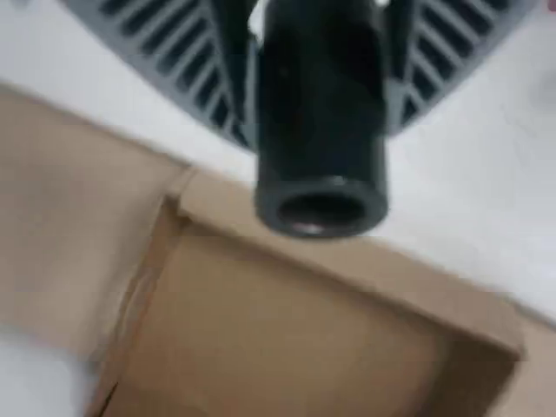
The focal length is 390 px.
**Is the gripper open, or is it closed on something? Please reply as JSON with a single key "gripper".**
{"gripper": "closed on something"}

**dist the black sleeve at <321, 113> to the point at <419, 393>?**
30.2 cm

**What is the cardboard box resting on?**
A whitish surface

**what is distance of the black sleeve at <321, 113> to the camera**
10.2 cm

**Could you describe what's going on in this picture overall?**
A gripper with two grey, slatted fingers holds a dark object at the top of the view. Below it, an open brown cardboard box sits on a whitish surface. The picture is rather blurry.

**Please tell me the depth of the point at <327, 102> as seen from the camera.**
10.3 cm

**How far into the scene is the point at <419, 393>, counting from the camera?**
32.2 cm

